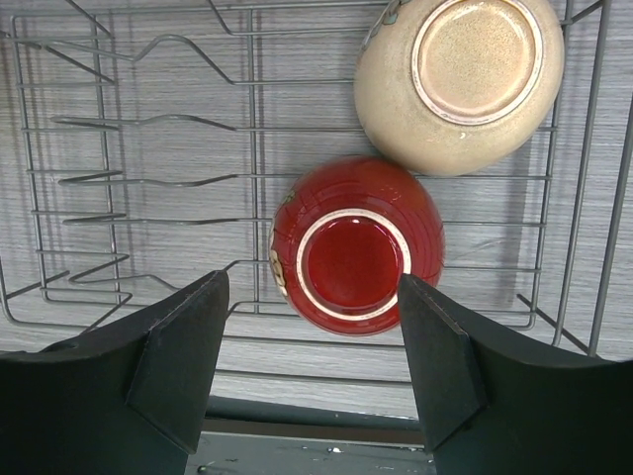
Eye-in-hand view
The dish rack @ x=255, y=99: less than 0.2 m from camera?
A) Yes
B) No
B) No
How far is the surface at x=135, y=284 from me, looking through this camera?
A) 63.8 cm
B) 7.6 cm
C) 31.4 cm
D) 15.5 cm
C) 31.4 cm
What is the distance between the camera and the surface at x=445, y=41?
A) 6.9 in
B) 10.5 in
A) 6.9 in
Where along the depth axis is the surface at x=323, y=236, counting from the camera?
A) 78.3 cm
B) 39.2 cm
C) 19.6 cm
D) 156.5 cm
C) 19.6 cm
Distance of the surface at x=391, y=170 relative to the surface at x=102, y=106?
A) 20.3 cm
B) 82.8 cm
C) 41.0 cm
A) 20.3 cm
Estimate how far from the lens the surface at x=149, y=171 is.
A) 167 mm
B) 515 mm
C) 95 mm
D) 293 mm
D) 293 mm
